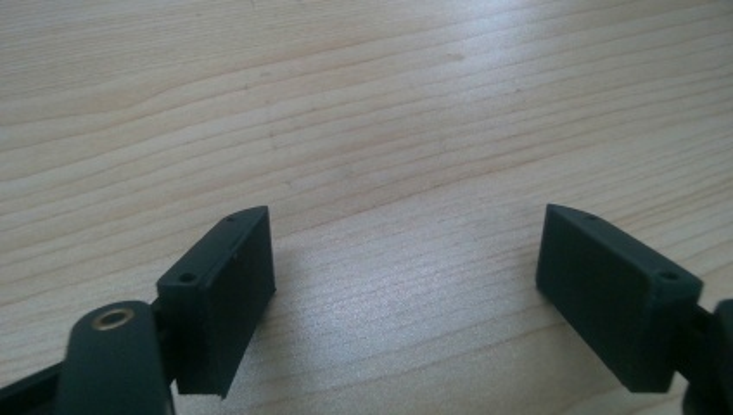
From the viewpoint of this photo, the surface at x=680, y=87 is 146 millimetres away.
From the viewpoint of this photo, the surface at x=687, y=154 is 131 millimetres away.
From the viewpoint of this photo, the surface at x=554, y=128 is 137 millimetres away.
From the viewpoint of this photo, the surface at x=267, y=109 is 142 millimetres away.
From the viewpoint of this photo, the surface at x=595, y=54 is 154 millimetres away.
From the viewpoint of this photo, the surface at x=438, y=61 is 153 millimetres away.
